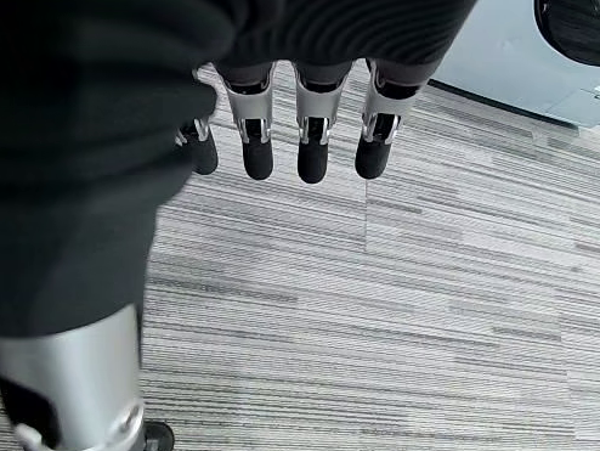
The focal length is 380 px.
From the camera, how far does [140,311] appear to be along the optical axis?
0.069m

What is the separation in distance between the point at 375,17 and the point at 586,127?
3.917ft

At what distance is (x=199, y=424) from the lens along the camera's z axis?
0.534 metres

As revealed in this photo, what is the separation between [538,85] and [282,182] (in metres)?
0.647

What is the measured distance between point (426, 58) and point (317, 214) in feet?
2.045

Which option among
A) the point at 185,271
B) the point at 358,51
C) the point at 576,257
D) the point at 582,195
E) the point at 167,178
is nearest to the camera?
the point at 167,178

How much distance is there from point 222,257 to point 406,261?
350 mm

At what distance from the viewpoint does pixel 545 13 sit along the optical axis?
74.1cm

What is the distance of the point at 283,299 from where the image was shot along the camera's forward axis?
639 millimetres

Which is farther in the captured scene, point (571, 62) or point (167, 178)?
point (571, 62)

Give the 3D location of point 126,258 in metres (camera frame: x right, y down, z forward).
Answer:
(-0.028, 0.005, 0.061)

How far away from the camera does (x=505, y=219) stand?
33.75 inches

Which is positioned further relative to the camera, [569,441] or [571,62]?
[571,62]

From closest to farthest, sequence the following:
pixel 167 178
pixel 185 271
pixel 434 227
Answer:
pixel 167 178 → pixel 185 271 → pixel 434 227

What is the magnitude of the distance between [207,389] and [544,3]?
883 mm

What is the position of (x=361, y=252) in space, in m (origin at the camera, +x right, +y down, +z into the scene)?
(0.113, 0.051, 0.718)

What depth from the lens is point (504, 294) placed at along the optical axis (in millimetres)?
783

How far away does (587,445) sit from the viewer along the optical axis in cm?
71.5

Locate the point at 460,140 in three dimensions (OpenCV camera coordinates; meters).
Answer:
(0.364, -0.192, 0.902)

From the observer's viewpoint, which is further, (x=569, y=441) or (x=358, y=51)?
(x=569, y=441)

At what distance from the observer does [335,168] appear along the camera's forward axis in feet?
2.523

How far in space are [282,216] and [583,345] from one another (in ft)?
2.242

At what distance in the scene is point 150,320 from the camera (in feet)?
1.868
